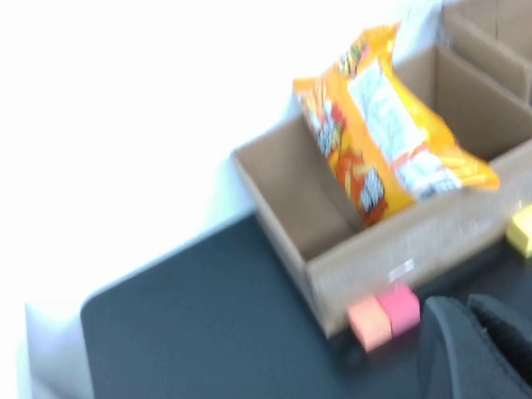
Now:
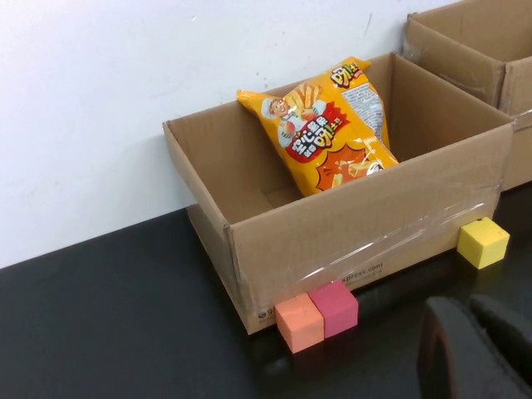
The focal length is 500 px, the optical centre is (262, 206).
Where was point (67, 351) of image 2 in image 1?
[182, 357]
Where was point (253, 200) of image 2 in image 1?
[313, 200]
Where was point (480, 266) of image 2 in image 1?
[526, 254]
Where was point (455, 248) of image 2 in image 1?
[504, 236]
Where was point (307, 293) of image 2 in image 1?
[374, 298]
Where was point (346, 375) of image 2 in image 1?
[414, 366]
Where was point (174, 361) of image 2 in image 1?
[270, 361]
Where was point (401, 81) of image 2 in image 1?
[442, 76]
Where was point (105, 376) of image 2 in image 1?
[216, 377]
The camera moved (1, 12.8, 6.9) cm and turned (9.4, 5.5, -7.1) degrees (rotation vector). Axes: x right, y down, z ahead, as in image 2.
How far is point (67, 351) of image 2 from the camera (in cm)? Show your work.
Same point in image 1: (182, 357)
Lens distortion: small
With the camera's turn undone = (182, 357) rotated by (-9.4, -5.5, 7.1) degrees = (100, 441)
Shift in y = 441 - 351 = 90 px
Pixels from centre = 441 - 206 = 235 px
Depth = (focal length * move down - pixels from centre * move ahead) / shift = (500 * 12.8 - 235 * 6.9) / 90 = (6400 - 1621.5) / 90 = 4778.5 / 90 = 53.1 cm
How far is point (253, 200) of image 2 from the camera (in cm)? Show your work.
Same point in image 1: (313, 200)
Lens distortion: small
With the camera's turn undone = (313, 200) rotated by (-9.4, -5.5, 7.1) degrees = (260, 286)
Shift in y = 286 - 200 = 86 px
Pixels from centre = 286 - 206 = 80 px
Depth = (focal length * move down - pixels from centre * move ahead) / shift = (500 * 12.8 - 80 * 6.9) / 86 = (6400 - 552) / 86 = 5848 / 86 = 68.0 cm
